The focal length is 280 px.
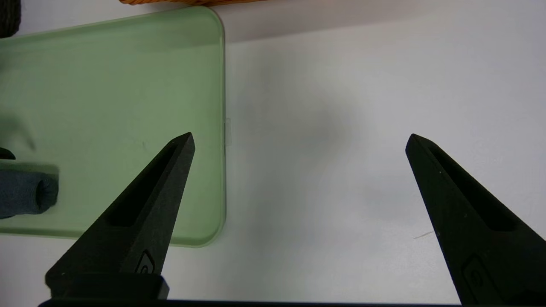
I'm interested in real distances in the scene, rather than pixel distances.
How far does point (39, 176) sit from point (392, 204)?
1.326ft

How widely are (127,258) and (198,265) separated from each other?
0.883ft

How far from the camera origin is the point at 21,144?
1.242 feet

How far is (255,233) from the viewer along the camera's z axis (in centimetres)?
29.5

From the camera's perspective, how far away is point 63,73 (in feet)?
1.207

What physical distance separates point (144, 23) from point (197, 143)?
169mm

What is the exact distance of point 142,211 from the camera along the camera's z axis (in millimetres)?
78

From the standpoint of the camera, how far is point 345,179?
0.275 meters

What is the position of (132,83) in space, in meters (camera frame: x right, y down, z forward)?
(-0.176, -0.089, 0.340)

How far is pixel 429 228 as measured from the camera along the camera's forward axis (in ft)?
0.835

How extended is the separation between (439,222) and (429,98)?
20.6 centimetres

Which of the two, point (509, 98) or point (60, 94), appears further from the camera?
point (60, 94)

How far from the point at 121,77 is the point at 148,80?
0.135ft

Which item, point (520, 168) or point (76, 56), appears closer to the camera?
point (520, 168)

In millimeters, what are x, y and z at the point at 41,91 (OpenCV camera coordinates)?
(-320, -88, 375)

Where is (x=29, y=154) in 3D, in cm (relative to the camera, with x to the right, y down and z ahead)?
(-33.6, -0.1, 37.4)

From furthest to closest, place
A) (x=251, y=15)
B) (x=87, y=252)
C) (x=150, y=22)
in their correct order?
(x=150, y=22) → (x=251, y=15) → (x=87, y=252)

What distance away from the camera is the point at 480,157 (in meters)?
0.248

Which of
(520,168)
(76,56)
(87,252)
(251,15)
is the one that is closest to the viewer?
(87,252)

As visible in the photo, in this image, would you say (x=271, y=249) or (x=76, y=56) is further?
(x=76, y=56)

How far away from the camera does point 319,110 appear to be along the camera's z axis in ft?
0.937

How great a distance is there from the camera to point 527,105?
24.1cm

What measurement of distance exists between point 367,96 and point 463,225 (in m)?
0.214
